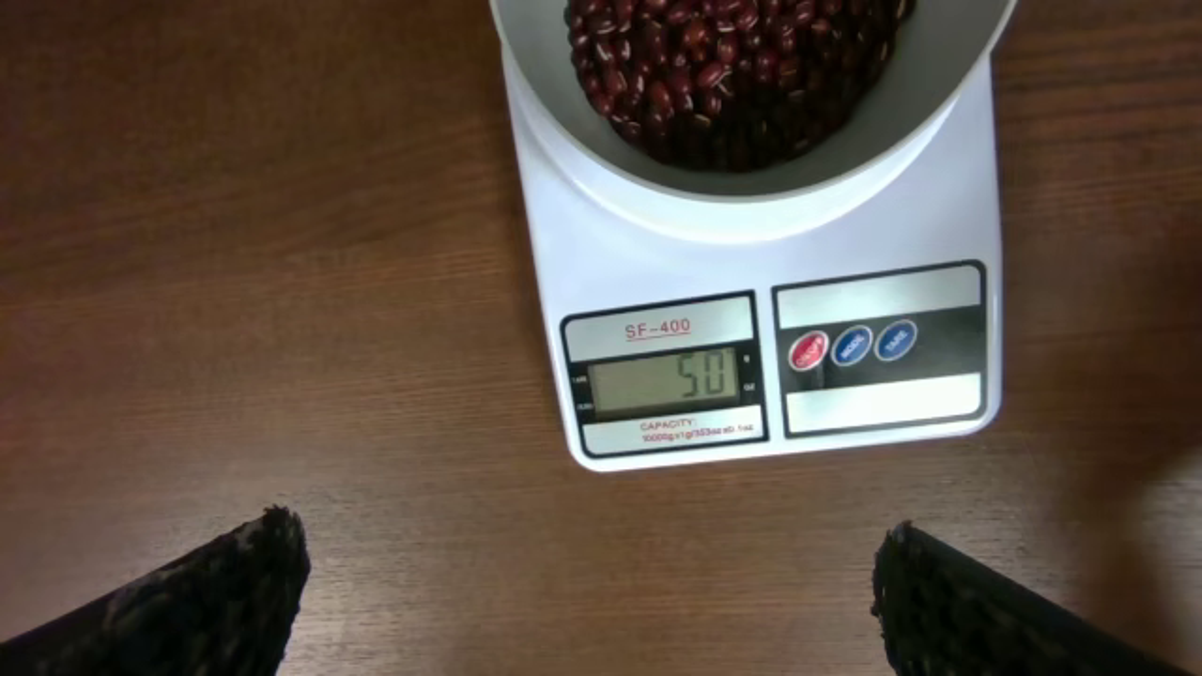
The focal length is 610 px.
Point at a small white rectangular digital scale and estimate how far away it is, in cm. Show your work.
Location: (802, 344)
Edges: (539, 294), (1000, 244)
Size in pixels = sqrt((1000 - 539)**2 + (294 - 244)**2) = 464 px
Real size ~ 15.3 cm
Depth = focal length * real size / size in pixels = 610 * 15.3 / 464 = 20.1 cm
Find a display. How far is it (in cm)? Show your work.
Location: (682, 382)
Edges: (594, 392), (737, 375)
Size in pixels = sqrt((737 - 594)**2 + (392 - 375)**2) = 144 px
Real size ~ 5.2 cm
Depth = focal length * real size / size in pixels = 610 * 5.2 / 144 = 22.0 cm
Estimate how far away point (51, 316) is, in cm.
27.0
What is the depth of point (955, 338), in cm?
20.3
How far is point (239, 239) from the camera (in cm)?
25.3
